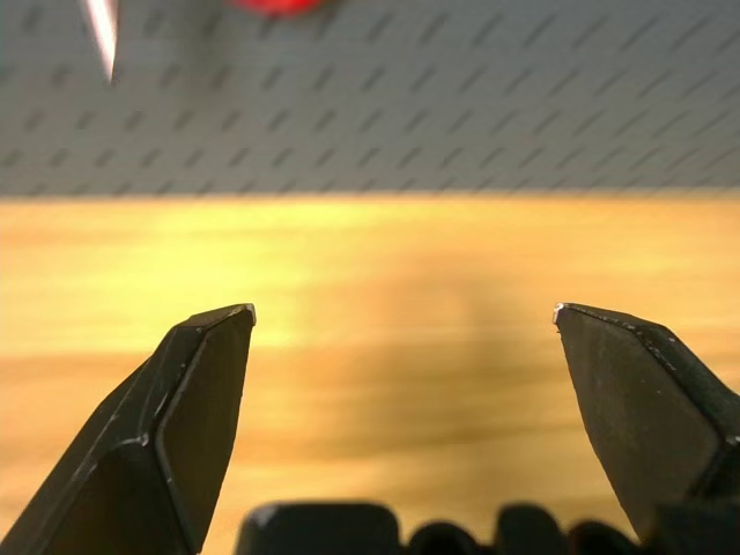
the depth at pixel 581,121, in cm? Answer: approx. 27.8 cm
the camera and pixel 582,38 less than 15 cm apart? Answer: no
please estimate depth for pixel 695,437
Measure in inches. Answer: approx. 2.5 in
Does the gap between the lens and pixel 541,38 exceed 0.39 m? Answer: no
